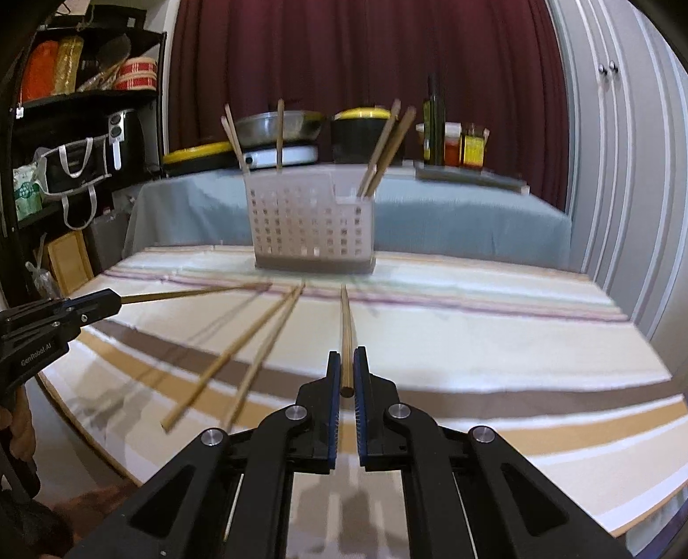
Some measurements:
Query: I want to know how far the white perforated utensil basket at <311, 224> is from the camera. In centimeters, please.
Result: 36.2 centimeters.
Query: Which is nearest the camera out of the point at <456, 192> and the point at <394, 482>?
Result: The point at <394, 482>.
Query: depth of the point at <554, 431>
In centimeters, please.
Result: 13.2 centimeters.
Query: the depth at the point at <365, 154>, in centimeters?
Result: 68.7 centimeters.
Query: Camera distance of the point at <150, 211>, in centimeters?
Result: 71.7 centimeters.
Query: Tell me which of the point at <242, 125> and the point at <498, 176> is more distant from the lens.
Result: The point at <242, 125>.
Query: Using depth, how far is the point at <365, 154> from the white perforated utensil basket at <311, 224>, in centimeters?
Result: 43.3 centimeters.
